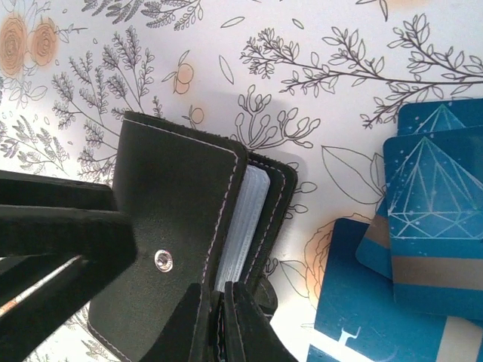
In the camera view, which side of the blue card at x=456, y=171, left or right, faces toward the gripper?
left
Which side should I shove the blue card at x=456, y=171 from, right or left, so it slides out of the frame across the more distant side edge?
right
